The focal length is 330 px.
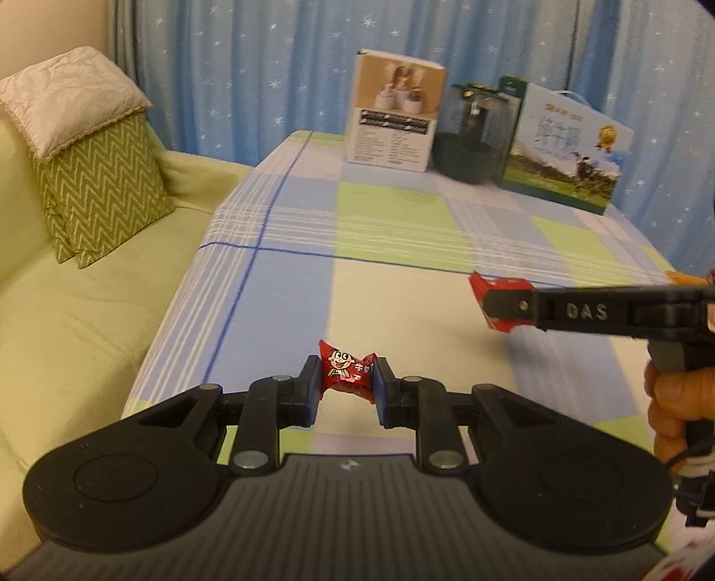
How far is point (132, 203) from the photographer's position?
813 mm

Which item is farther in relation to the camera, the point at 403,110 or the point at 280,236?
the point at 403,110

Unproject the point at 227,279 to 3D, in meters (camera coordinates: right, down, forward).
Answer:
(-0.107, -0.003, 0.279)

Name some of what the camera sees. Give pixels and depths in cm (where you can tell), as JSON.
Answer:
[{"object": "checked tablecloth", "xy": [380, 215], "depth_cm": 39.2}, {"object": "white product box", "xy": [393, 121], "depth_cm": 47.4}, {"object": "green sofa", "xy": [67, 322], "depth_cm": 58.1}, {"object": "small red candy", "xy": [346, 373], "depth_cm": 14.3}, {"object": "red packet", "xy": [485, 286]}, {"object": "milk gift carton", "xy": [568, 152], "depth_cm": 47.9}]

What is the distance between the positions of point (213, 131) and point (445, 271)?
1.002 meters

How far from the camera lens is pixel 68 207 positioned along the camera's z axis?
651mm

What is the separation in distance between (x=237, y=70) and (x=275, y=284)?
3.051 feet

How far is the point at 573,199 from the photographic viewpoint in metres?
0.532

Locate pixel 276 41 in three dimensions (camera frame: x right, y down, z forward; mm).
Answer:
(-200, -663, 731)

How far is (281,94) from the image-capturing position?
836 mm

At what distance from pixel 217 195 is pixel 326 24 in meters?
0.607

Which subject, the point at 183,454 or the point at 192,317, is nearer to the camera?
the point at 183,454

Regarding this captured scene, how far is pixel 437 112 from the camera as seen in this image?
1.528ft

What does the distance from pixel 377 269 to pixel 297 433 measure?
0.174m

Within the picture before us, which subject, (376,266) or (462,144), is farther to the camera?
(462,144)

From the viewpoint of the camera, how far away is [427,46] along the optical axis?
64.7 centimetres

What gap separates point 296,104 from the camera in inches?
33.67

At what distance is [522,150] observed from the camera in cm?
48.9
